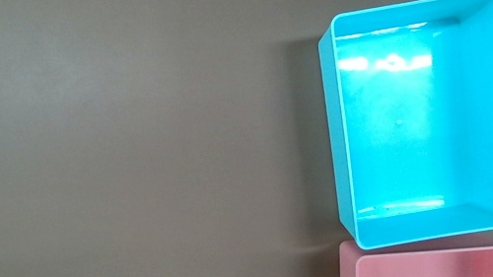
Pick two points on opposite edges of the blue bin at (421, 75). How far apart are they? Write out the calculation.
Real size ≈ 31.5 cm
Opposite edges: (415, 1), (444, 235)
Size in pixels = √((444 − 415)² + (235 − 1)²) = 236 px
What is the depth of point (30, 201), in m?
0.62
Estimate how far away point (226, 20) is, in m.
0.59
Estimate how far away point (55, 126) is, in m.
0.61
